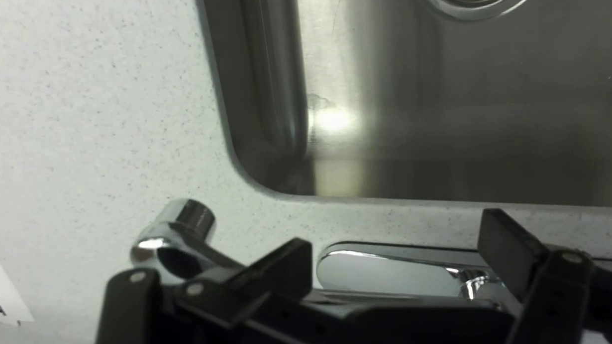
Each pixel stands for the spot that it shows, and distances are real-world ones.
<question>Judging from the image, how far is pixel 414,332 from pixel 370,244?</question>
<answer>7.7 inches</answer>
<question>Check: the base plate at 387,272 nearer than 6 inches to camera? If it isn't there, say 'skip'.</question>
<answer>No</answer>
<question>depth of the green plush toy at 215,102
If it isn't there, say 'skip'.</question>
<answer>skip</answer>
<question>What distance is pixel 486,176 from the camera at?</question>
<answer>14.0 inches</answer>
